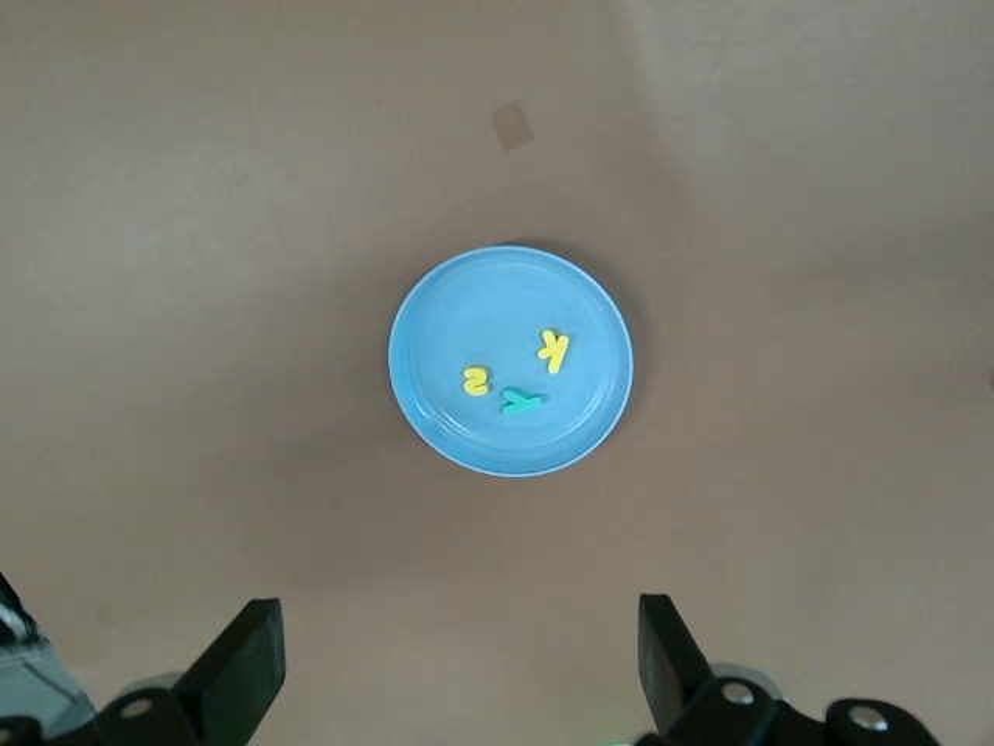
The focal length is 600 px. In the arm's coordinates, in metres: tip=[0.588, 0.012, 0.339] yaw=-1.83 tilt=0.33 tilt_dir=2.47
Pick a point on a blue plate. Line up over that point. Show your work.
Blue plate: at (491, 403)
Where the gripper would land: (544, 296)
Error right in the image: about -0.044 m
Error up in the image: about -0.092 m
Image right, in the arm's axes = (cos(yaw), sin(yaw)) = (cos(-1.83), sin(-1.83)) = (-0.256, -0.967)
Image up, in the arm's axes = (-sin(yaw), cos(yaw)) = (0.967, -0.256)
Move = error right * image right + error up * image up = -0.044 * (-0.256, -0.967) + (-0.092) * (0.967, -0.256) = (-0.078, 0.066) m
Target = tip + move = (0.588, 0.012) + (-0.078, 0.066) = (0.510, 0.078) m
Length of the move = sqrt((-0.078)^2 + 0.066^2) = 0.102 m
Lined up to begin with (within 0.02 m)? 0.102 >= 0.02, so no
